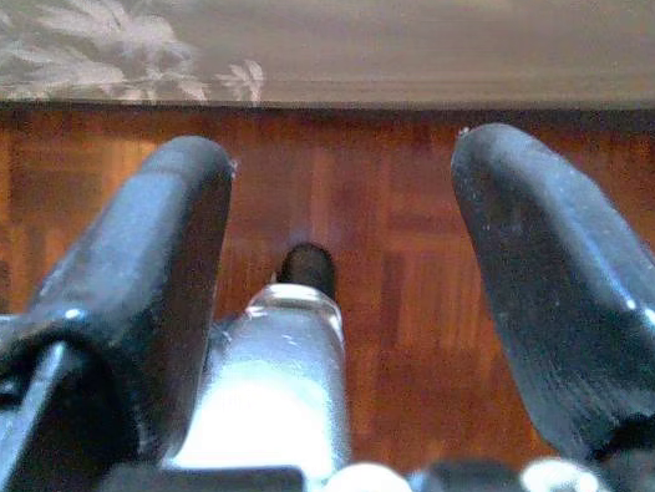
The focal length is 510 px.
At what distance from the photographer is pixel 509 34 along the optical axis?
27.9cm

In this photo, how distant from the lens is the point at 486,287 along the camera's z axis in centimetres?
8.6

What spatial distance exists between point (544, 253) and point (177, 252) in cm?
4.8

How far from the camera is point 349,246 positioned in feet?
2.140

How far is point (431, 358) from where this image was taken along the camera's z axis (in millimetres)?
673

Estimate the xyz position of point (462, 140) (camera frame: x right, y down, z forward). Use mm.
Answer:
(26, -20, 95)

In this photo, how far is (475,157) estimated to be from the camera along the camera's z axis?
0.087 m

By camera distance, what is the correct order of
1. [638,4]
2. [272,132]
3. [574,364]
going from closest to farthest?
[574,364] → [638,4] → [272,132]

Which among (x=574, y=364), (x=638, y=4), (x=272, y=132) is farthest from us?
(x=272, y=132)

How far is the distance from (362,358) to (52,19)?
0.517m

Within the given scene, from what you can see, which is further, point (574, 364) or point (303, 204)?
point (303, 204)

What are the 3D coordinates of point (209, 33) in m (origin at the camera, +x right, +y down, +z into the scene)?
(-0.074, -0.135, 0.312)

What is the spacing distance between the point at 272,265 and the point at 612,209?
1.970 ft

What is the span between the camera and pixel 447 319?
66.7cm

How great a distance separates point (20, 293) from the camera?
660 mm

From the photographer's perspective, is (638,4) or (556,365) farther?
(638,4)

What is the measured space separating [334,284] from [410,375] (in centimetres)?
16.9

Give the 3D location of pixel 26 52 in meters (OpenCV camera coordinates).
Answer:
(-0.208, -0.134, 0.344)

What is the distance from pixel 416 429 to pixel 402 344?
4.75 inches

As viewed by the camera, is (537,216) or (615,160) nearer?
(537,216)

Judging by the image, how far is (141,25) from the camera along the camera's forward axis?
0.309 m

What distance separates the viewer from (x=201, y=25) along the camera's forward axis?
0.995 ft

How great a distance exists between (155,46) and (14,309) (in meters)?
0.492
